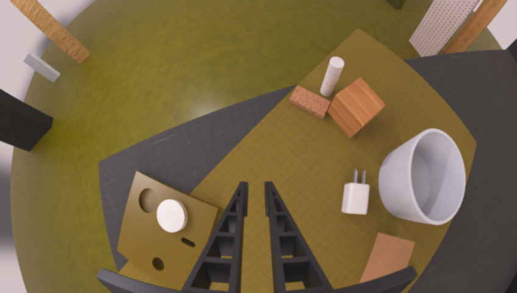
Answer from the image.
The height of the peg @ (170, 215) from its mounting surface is 1 centimeter.
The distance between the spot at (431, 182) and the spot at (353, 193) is 16 centimeters.
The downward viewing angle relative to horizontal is 74°.
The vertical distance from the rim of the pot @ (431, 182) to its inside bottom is 7 centimeters.
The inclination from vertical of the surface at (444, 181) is 3°.
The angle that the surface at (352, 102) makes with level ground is 0°.
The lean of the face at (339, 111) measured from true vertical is 0°.
